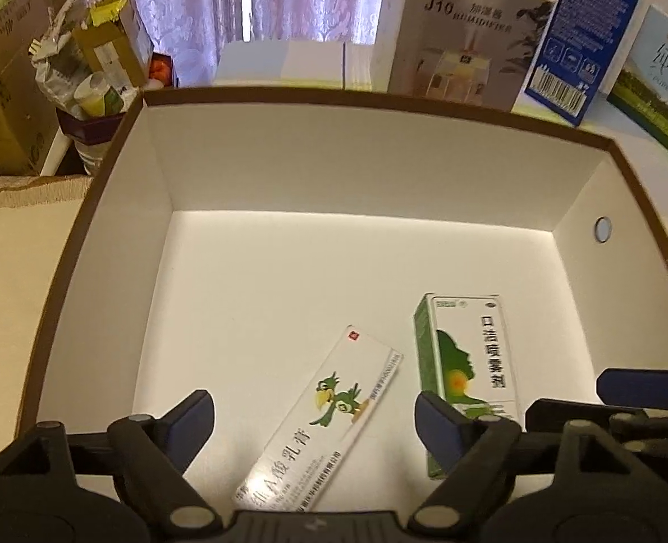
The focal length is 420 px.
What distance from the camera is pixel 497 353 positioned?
0.759ft

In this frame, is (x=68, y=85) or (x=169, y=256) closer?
(x=169, y=256)

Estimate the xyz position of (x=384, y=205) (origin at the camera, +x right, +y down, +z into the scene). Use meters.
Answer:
(0.037, -0.049, 0.304)

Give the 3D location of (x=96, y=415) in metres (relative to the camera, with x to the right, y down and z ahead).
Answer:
(-0.111, 0.066, 0.165)

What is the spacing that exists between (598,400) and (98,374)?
31.4cm

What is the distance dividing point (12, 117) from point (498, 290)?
0.88 metres

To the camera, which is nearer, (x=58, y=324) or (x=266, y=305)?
(x=58, y=324)

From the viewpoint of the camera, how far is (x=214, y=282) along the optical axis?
0.891 feet

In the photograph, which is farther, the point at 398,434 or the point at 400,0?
the point at 400,0

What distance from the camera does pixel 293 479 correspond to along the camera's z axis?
0.609ft

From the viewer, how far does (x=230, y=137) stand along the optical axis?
24.6 cm

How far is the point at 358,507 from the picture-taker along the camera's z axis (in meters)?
0.20

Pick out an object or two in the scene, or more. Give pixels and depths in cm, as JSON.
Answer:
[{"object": "humidifier box", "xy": [461, 30], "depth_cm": 29.1}, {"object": "blue box", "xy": [591, 30], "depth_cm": 35.3}, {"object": "green-and-white spray carton", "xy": [467, 355], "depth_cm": 22.9}, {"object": "green parrot", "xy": [326, 418], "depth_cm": 20.5}]

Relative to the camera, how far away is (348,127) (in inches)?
9.56

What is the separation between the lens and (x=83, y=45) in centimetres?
62.9

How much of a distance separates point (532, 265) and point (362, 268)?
140 millimetres

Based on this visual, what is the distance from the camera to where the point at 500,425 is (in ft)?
0.31
